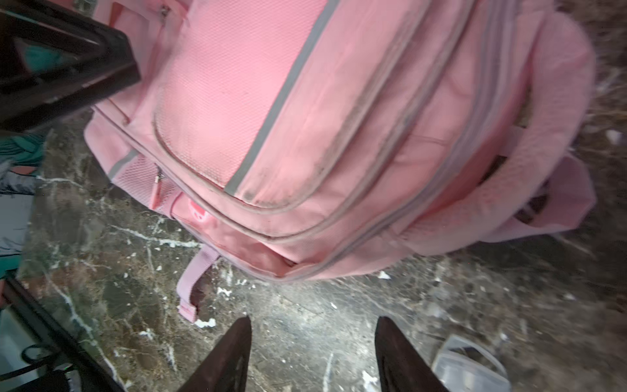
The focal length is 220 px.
How far in front of the tool tip does the bag strap @ (562, 56) sit along the gripper's pointing direction, ignoring sideways offset, in cm?
Answer: 6.0
You're trying to reach the pink strap @ (203, 260). Move left or right?
Answer: left
Should the jaws be shifted right to match up with the bag strap @ (562, 56)? Return a boolean.
Answer: true
In the gripper's frame, what's the up/down move from the current aim to the bag strap @ (562, 56), in cm?
Answer: up 9.9
